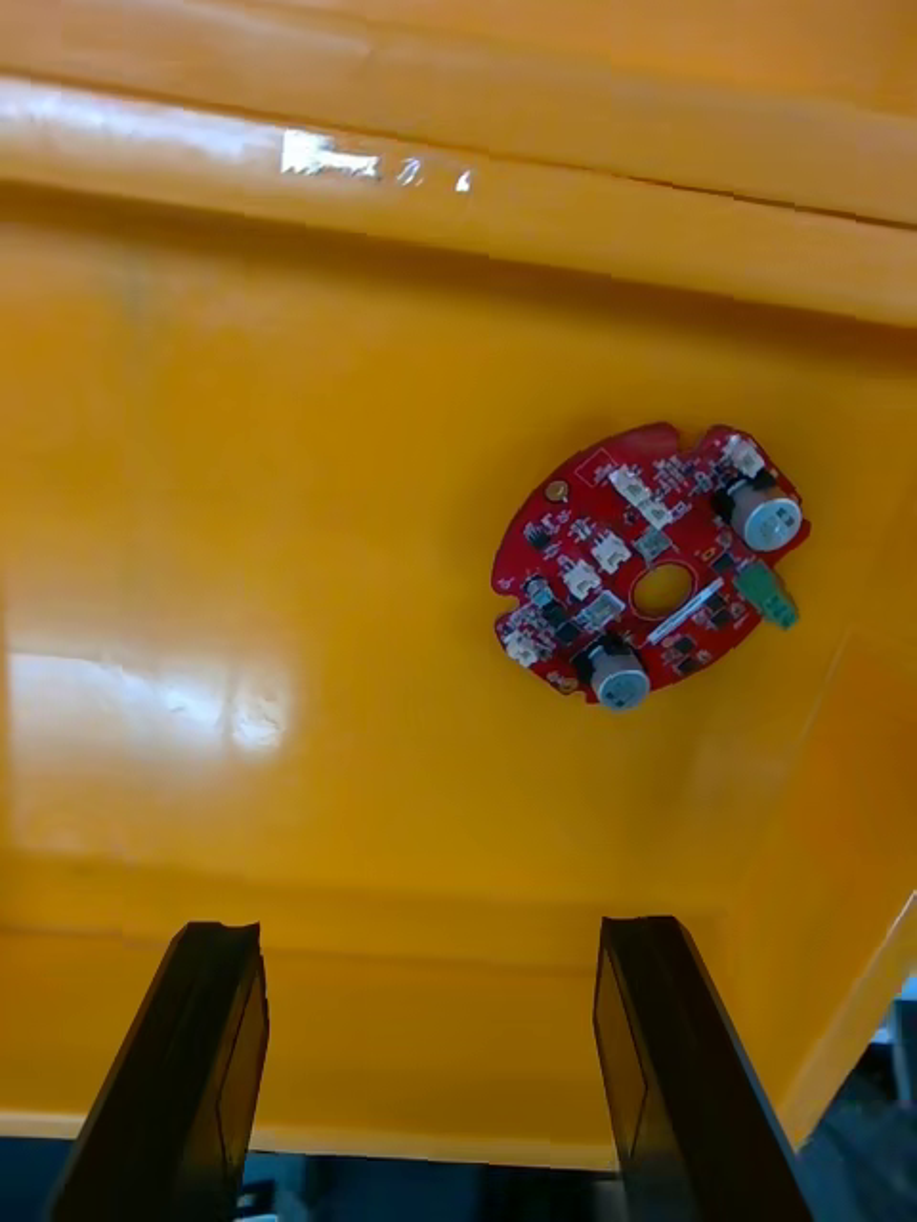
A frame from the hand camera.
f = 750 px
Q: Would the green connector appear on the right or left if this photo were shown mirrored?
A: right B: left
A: B
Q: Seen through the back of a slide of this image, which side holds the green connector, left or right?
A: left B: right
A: A
